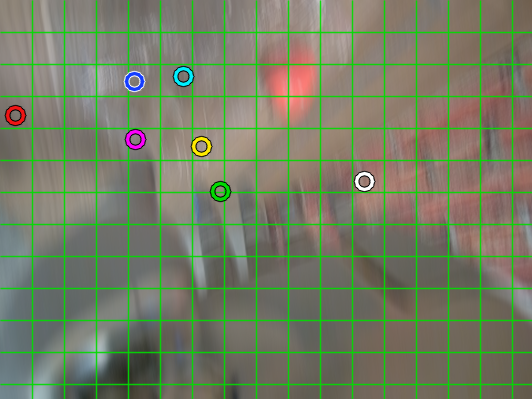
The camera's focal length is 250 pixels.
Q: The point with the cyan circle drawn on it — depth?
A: 26.1 centimetres
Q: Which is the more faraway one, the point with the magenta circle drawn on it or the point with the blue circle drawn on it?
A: The point with the magenta circle drawn on it
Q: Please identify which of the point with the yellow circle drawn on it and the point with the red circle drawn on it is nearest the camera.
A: The point with the red circle drawn on it
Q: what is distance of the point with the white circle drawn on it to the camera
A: 65.9 centimetres
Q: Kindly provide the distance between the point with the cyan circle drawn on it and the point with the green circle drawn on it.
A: 36.9 centimetres
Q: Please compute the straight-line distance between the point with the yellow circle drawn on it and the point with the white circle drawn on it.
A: 43.8 centimetres
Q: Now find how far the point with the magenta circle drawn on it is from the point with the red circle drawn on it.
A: 12.6 centimetres
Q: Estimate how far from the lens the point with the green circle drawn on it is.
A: 61.4 centimetres
